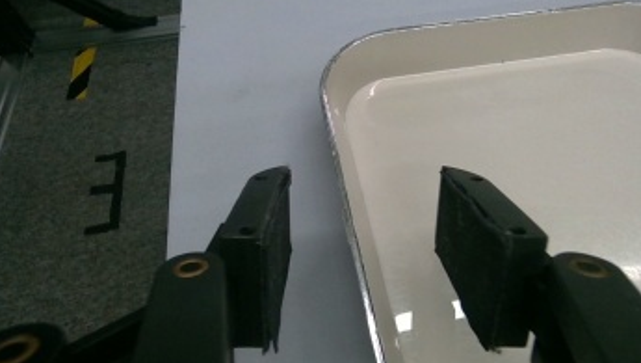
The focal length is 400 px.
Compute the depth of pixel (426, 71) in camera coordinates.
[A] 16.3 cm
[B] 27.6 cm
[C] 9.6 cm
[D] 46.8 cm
A
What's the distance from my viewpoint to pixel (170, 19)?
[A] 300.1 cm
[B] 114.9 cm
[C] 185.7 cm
B
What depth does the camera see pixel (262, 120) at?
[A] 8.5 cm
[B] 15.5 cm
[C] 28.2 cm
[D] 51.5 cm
B
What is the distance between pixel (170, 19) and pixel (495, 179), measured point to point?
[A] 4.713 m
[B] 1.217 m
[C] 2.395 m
B
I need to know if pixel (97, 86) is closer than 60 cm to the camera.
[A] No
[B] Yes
A
